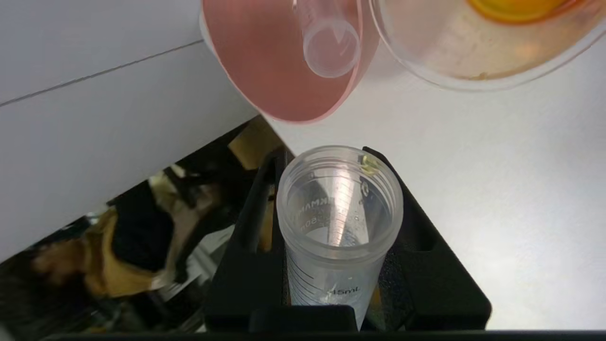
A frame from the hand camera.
Prompt: depth of the pink bowl at (265, 70)
[a] 27.3 centimetres
[b] 13.7 centimetres
[c] 3.4 centimetres
[d] 6.8 centimetres
Response: a

Prompt: Which of the two, the spot at pixel (518, 120) or the spot at pixel (512, 298), is further from the camera?
[a] the spot at pixel (518, 120)
[b] the spot at pixel (512, 298)
Response: b

Prompt: I'd like the distance from the camera to the spot at pixel (222, 40).
[a] 9.2 centimetres
[b] 26.0 centimetres
[c] 15.5 centimetres
[d] 43.6 centimetres
Response: b

